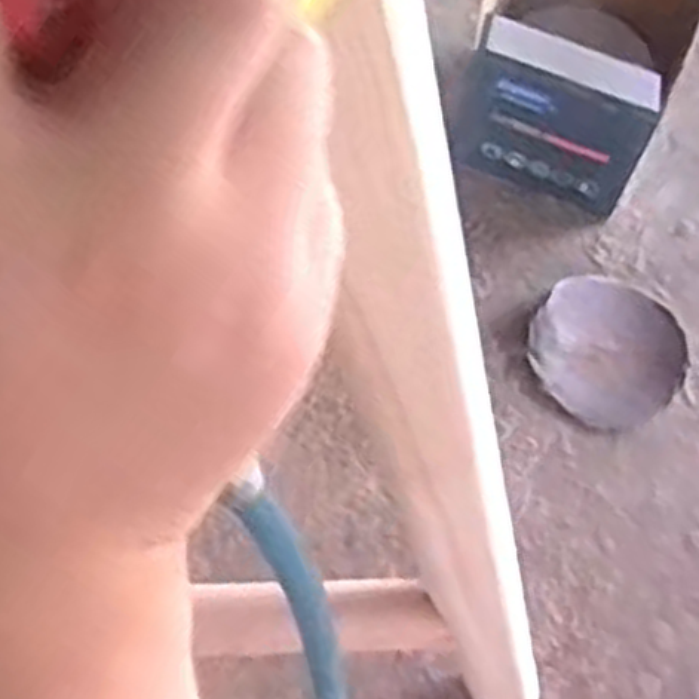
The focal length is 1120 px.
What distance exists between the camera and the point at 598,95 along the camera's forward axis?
2.421 ft

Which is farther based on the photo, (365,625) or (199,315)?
(365,625)

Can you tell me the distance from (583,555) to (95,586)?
55.4 centimetres

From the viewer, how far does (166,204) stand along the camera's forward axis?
0.175 m

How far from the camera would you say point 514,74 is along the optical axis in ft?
2.467

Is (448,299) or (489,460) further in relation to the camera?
(489,460)

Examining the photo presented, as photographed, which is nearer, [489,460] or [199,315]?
[199,315]

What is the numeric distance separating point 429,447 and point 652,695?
1.113 feet

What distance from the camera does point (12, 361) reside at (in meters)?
0.180

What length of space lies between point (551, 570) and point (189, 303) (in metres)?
0.571

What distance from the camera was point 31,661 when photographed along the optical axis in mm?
209

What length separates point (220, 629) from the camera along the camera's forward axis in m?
0.564

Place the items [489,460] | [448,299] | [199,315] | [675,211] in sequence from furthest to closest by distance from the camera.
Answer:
1. [675,211]
2. [489,460]
3. [448,299]
4. [199,315]

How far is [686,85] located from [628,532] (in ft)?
1.183

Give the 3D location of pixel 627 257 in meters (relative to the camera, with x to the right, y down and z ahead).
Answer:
(0.200, -0.065, 0.816)

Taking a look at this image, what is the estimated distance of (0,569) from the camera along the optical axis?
20.3cm

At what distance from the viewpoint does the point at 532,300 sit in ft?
2.618

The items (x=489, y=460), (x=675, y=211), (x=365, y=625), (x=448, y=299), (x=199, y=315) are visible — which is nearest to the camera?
(x=199, y=315)

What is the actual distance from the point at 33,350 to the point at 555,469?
1.978 ft

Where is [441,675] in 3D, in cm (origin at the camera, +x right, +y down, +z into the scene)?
(5.6, 20.0, 67.2)

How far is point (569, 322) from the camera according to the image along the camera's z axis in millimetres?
781

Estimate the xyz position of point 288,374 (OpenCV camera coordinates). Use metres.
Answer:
(-0.012, 0.005, 0.215)
